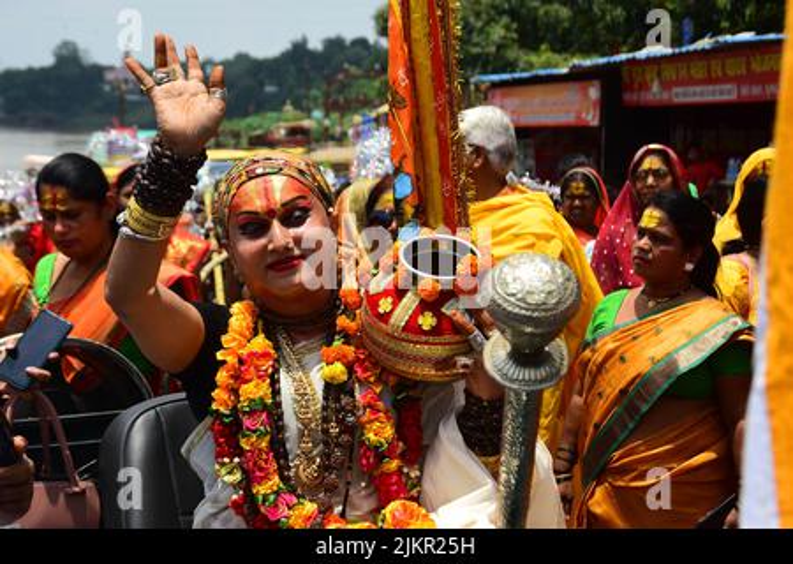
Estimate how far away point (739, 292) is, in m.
3.560
